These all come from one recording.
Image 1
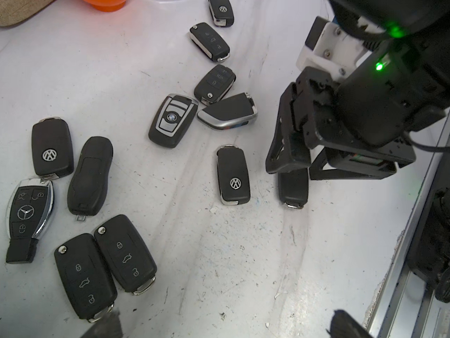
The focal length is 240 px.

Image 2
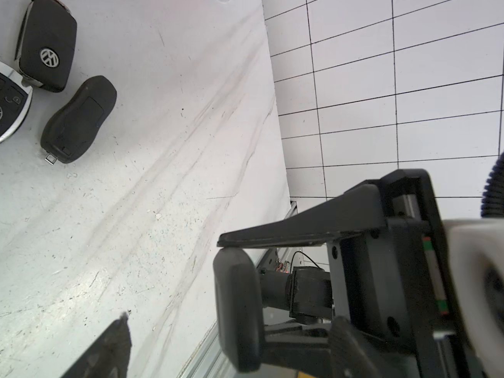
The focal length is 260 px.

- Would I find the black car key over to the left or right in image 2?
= left
